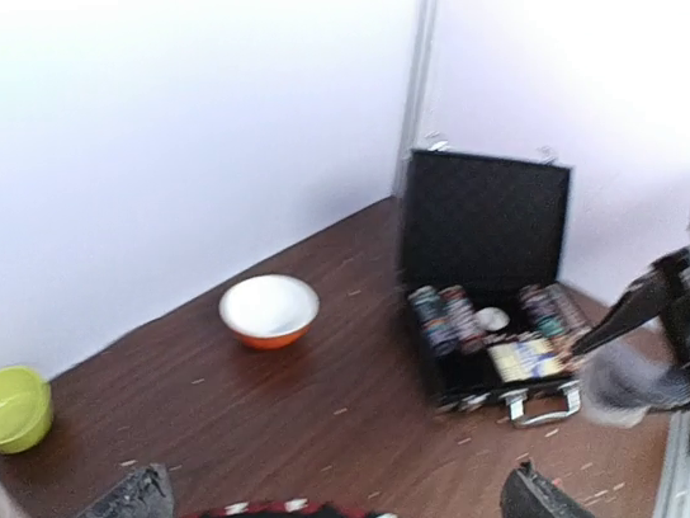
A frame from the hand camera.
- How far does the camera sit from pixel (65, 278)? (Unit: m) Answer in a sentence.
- From the viewpoint of this photo, pixel (65, 278) is 0.449 m away.
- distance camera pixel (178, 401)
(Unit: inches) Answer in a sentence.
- Pixel (178, 401) lies at roughly 17.7 in from the camera.
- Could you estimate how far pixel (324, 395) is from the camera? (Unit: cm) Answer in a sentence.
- The depth of pixel (324, 395) is 49.3 cm.
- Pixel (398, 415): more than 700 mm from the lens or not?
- No
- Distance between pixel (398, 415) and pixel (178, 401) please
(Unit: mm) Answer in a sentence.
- The straight-line distance between pixel (398, 415) and pixel (178, 401) is 262 mm.
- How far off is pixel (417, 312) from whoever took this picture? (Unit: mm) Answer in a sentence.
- From the lens, pixel (417, 312) is about 583 mm away.
